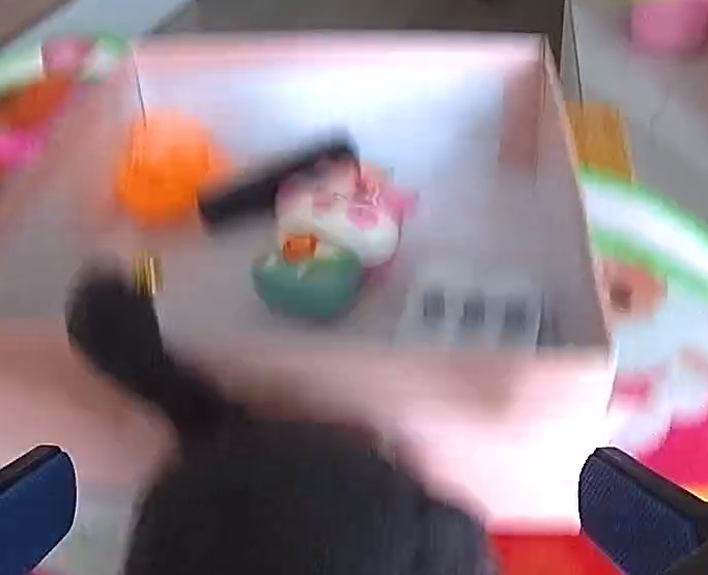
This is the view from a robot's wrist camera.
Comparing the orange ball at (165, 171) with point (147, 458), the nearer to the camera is point (147, 458).
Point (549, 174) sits 0.293 meters from the camera.
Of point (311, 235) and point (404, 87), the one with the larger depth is point (404, 87).
